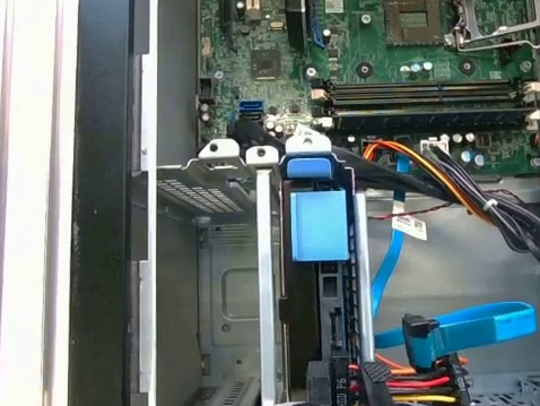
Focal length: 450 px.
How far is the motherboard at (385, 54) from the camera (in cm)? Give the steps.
True size: about 24.1 cm
Edges: (200, 54), (533, 54)
Size in the image = 533 - 200 = 333 px
Distance = focal length * true size / size in the image = 450 * 24.1 / 333 = 32.6 cm
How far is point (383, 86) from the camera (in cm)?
31.6
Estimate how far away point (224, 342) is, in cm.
31.2
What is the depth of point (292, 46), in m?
0.307
